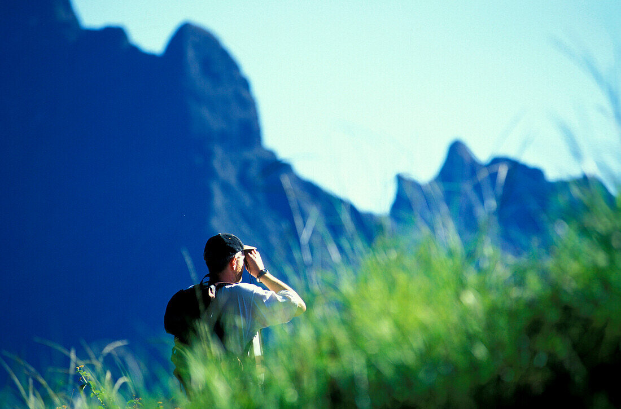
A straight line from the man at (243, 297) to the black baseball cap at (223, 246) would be 0.31 metres long.
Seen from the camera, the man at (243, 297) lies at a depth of 2.68 metres.
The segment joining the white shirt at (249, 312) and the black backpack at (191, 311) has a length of 0.28 metres.
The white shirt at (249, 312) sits 2.67 metres from the camera.
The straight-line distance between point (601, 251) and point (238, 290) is 1.66 metres.
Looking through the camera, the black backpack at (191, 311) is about 2.54 metres away.
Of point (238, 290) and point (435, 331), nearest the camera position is point (435, 331).
